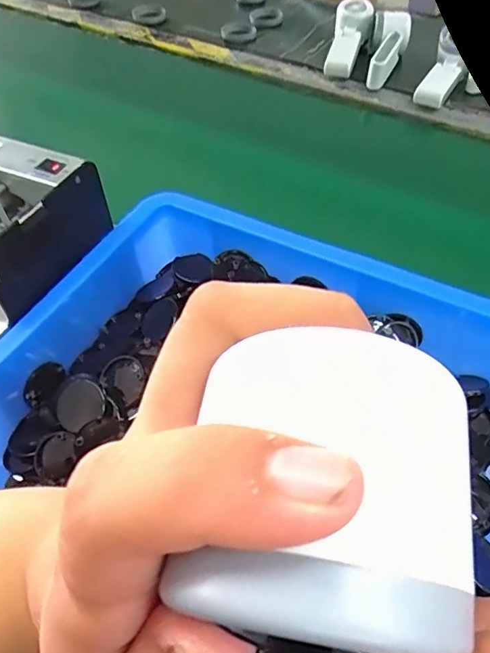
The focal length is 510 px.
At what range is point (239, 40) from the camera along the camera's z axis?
89.4 centimetres

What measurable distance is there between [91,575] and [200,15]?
1245 millimetres

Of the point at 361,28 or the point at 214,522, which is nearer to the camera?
the point at 214,522

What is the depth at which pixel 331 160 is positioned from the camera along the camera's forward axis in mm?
757

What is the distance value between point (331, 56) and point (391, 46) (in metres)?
0.090

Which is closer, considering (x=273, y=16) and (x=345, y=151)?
(x=345, y=151)

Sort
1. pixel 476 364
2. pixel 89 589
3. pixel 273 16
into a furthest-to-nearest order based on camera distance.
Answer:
1. pixel 273 16
2. pixel 476 364
3. pixel 89 589

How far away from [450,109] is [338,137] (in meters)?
0.159

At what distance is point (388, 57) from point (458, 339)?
1.771 ft

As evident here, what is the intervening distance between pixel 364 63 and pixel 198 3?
50.5 centimetres

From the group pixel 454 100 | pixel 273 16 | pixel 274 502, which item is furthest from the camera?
pixel 273 16

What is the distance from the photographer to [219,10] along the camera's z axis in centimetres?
114.0

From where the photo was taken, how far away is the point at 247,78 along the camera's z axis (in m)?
0.821

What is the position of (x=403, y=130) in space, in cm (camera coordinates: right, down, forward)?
(23.1, -28.4, 74.7)

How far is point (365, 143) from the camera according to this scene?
0.756 metres

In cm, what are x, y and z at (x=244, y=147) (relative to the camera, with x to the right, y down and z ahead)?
(0.0, -25.8, 74.8)

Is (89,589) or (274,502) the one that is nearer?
(274,502)

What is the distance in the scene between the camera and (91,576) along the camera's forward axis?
0.292 ft

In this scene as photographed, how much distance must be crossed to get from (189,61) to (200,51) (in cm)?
3.1

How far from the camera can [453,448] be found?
0.329 feet

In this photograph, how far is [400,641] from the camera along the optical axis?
0.244 ft

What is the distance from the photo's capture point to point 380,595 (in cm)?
7.4

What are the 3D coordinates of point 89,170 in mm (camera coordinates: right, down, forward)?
(-120, -120, 401)
